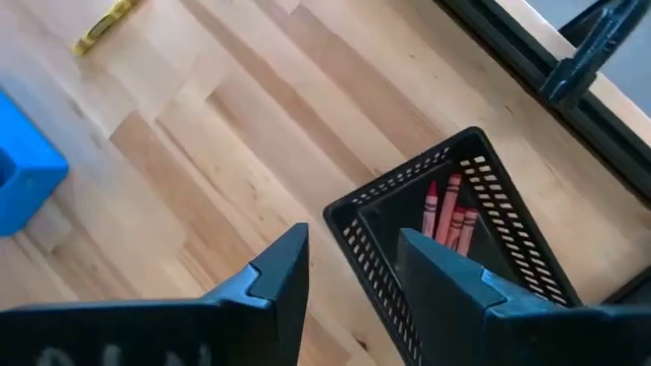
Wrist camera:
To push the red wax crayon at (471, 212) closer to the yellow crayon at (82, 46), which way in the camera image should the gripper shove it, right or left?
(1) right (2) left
2
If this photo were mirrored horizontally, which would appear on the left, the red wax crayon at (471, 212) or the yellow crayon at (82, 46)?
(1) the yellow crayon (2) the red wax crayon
2
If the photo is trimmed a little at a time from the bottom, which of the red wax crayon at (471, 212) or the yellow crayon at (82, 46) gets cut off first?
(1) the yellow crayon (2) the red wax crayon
2
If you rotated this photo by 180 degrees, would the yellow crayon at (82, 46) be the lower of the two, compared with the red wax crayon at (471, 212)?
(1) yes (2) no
1
